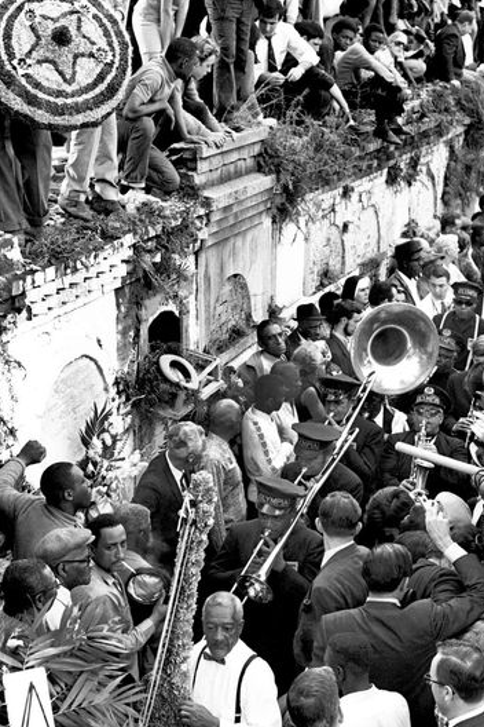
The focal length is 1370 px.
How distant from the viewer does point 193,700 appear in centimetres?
579

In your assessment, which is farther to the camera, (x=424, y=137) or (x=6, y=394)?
(x=424, y=137)

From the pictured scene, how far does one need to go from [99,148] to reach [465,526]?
3.91 m

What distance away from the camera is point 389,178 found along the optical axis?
52.6 feet

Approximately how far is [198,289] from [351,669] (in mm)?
5364

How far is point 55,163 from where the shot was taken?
426 inches

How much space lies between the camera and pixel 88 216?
895 centimetres

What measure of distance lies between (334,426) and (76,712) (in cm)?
399

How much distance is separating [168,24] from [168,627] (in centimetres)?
563

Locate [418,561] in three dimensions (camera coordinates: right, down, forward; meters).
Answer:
(0.87, 0.97, 6.73)

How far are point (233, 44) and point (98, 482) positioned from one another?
4.82 meters

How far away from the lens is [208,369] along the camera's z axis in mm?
9876

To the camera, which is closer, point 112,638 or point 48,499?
point 112,638

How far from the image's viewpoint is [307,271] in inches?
530

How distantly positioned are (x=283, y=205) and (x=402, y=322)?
4148mm

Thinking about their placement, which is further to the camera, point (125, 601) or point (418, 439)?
point (418, 439)

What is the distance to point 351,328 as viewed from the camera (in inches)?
444

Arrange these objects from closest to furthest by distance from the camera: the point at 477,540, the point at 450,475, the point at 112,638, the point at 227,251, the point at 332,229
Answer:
the point at 112,638, the point at 477,540, the point at 450,475, the point at 227,251, the point at 332,229

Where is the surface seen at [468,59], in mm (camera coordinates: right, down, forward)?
(3644, -4884, 22084)

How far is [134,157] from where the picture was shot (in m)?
9.75

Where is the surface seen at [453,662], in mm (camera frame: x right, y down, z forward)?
(806, 1141, 5202)

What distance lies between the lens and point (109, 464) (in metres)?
8.80

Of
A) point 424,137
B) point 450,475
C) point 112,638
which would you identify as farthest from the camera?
point 424,137
